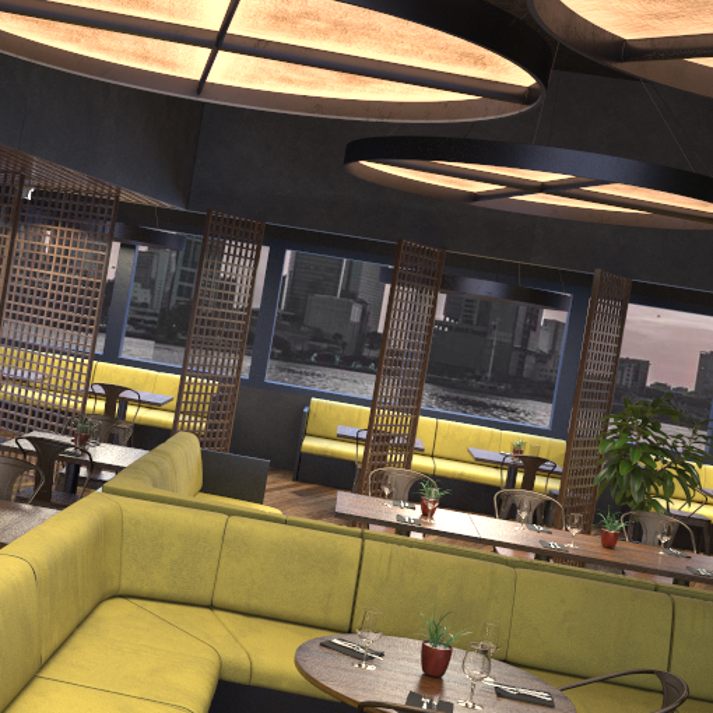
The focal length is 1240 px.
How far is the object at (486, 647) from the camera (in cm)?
458.5
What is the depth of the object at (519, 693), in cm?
443.8
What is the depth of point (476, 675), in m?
4.171
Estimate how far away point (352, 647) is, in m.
4.644
